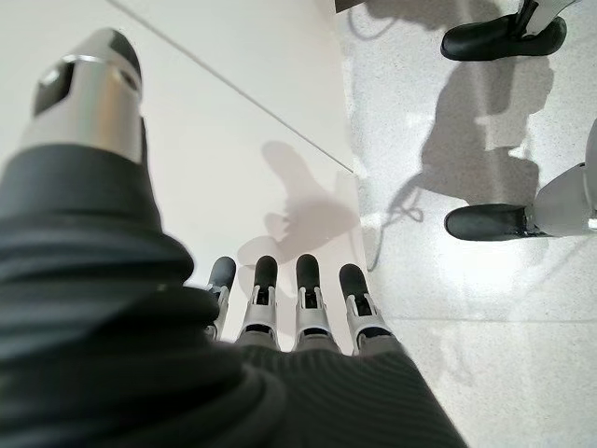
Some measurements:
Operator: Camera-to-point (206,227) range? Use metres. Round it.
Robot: 0.17 m
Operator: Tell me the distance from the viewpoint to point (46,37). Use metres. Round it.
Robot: 0.11 m
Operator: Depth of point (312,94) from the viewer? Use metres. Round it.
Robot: 0.39 m
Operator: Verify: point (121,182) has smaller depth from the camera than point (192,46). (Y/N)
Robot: Y
